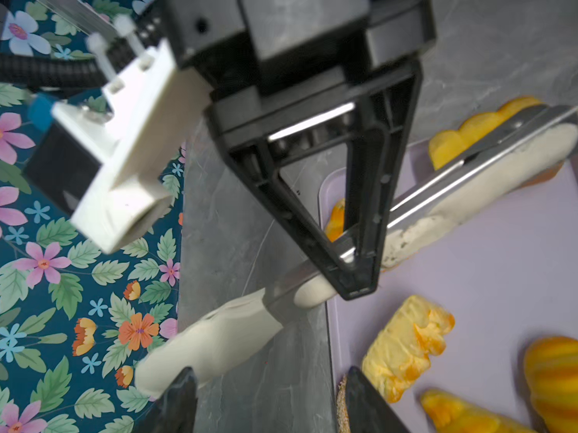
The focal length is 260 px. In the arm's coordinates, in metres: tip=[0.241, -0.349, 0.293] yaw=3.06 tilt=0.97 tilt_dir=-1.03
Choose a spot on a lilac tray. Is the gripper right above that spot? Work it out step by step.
Lilac tray: at (517, 274)
Where the gripper would land: (412, 337)
Gap right in the image: about 0.092 m
Gap up in the image: about 0.057 m
Image right, in the arm's axes = (cos(yaw), sin(yaw)) = (cos(3.06), sin(3.06)) = (-0.997, 0.082)
Image up, in the arm's axes = (-sin(yaw), cos(yaw)) = (-0.082, -0.997)
Move = gap right * image right + gap up * image up = 0.092 * (-0.997, 0.082) + 0.057 * (-0.082, -0.997) = (-0.096, -0.049) m
Goal = tip + move = (0.241, -0.349) + (-0.096, -0.049) = (0.145, -0.398) m
Length of the move = sqrt((-0.096)^2 + (-0.049)^2) = 0.108 m
Lined up (within 0.02 m)? 0.108 >= 0.02, so no
